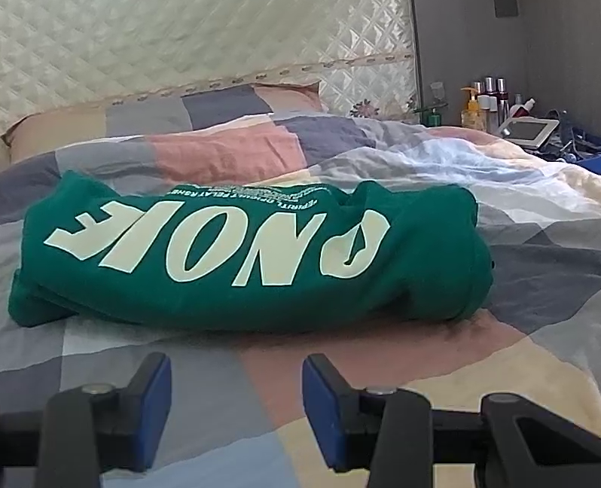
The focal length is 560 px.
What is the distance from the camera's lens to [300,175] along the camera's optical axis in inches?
36.63

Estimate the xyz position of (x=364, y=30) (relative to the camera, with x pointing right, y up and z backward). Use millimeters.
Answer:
(168, 532, -1320)

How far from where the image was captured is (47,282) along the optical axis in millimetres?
509

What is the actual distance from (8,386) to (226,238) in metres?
0.25

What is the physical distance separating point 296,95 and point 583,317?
0.93 m

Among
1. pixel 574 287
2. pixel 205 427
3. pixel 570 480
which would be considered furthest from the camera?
pixel 574 287

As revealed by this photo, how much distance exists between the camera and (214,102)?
3.821ft

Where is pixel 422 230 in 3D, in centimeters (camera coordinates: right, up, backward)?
(10.5, 1.1, -46.8)

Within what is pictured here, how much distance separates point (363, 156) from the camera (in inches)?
37.32

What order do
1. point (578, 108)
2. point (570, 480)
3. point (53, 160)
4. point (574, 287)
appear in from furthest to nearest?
point (578, 108) > point (53, 160) > point (574, 287) > point (570, 480)

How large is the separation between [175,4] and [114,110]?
0.951 ft

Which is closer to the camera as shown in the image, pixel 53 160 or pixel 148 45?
pixel 53 160

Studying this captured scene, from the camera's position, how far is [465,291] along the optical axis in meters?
0.45

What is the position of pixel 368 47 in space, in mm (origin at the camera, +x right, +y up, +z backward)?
(179, 493, -1336)

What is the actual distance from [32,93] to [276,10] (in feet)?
1.97

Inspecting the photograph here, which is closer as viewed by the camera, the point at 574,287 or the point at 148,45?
the point at 574,287

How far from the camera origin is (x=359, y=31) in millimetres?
1318

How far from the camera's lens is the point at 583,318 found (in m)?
0.45

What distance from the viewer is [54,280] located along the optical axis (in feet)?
1.67

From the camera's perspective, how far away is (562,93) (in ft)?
4.64

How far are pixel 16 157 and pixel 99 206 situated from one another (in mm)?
611

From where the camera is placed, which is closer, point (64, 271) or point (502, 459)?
point (502, 459)
